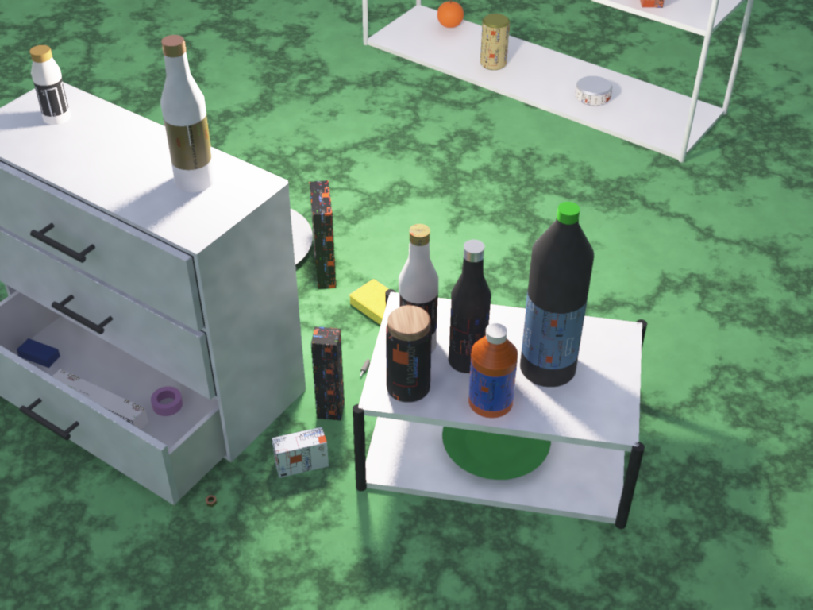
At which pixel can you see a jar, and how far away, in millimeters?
(408, 353), 1569 millimeters

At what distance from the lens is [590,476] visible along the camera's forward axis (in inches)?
69.60

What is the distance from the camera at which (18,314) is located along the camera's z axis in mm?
1949

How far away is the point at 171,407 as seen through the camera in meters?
1.855

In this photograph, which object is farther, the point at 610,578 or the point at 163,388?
the point at 163,388

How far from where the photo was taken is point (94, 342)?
199.2 centimetres

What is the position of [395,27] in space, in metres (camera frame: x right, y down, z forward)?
(-0.028, -0.722, 2.844)

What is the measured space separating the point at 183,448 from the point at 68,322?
1.581 feet

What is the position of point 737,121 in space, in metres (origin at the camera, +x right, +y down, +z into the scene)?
(0.772, -0.426, 2.548)

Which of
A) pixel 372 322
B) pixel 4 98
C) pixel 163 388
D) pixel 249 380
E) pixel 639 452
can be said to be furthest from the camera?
pixel 4 98

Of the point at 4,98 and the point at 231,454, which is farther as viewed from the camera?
the point at 4,98

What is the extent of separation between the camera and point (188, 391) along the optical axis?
1906 millimetres

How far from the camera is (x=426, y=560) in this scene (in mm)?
1667

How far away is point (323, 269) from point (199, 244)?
1.912 ft

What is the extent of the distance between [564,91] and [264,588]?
1483 millimetres

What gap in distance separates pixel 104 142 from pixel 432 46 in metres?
1.272

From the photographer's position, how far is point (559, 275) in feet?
4.979

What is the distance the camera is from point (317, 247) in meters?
2.043
